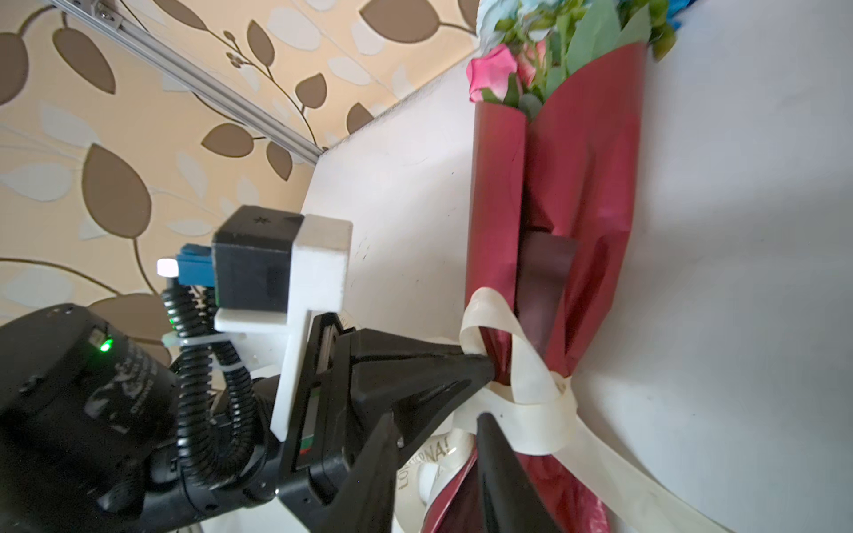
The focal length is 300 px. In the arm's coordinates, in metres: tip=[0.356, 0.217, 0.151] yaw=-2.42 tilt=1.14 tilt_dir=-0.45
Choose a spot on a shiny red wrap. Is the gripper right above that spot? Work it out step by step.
Shiny red wrap: pixel (555, 169)
Going straight down, the gripper lands at: (542, 434)
Gap right in the image ≈ 0.040 m
Gap up in the image ≈ 0.141 m
Image right, in the arm's axes = (cos(yaw), sin(yaw)) = (cos(-2.42), sin(-2.42)) = (-0.751, -0.661)
Image up, in the arm's axes = (-sin(yaw), cos(yaw)) = (0.661, -0.751)
Move = gap right * image right + gap up * image up = 0.040 * (-0.751, -0.661) + 0.141 * (0.661, -0.751) = (0.063, -0.132) m
Goal = tip + move = (0.356, 0.217) + (0.063, -0.132) = (0.419, 0.085) m
Length of the move = sqrt(0.063^2 + (-0.132)^2) = 0.146 m
Lined up (within 0.02 m)? 0.146 >= 0.02, so no
